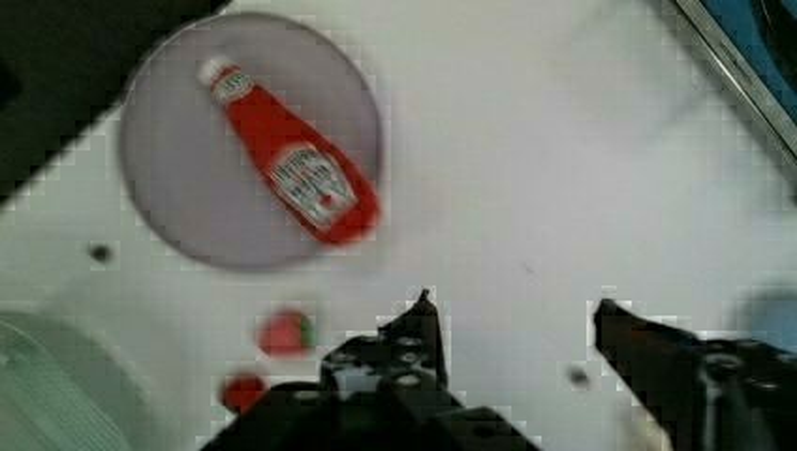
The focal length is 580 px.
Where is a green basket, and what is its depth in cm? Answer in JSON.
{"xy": [51, 395], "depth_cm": 54.9}
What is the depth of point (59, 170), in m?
0.541
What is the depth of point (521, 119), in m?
0.565
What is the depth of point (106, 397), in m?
0.551
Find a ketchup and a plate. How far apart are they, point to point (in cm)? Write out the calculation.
Ketchup: pixel (290, 170), depth ≈ 51.9 cm
Plate: pixel (175, 158), depth ≈ 53.4 cm
Offset in the image plane ≈ 10.8 cm
Depth offset = 53.4 − 51.9 = 1.5 cm
Straight-line distance = √(offset in the image plane² + depth offset²) = √(10.8² + 1.5²) = 10.9 cm
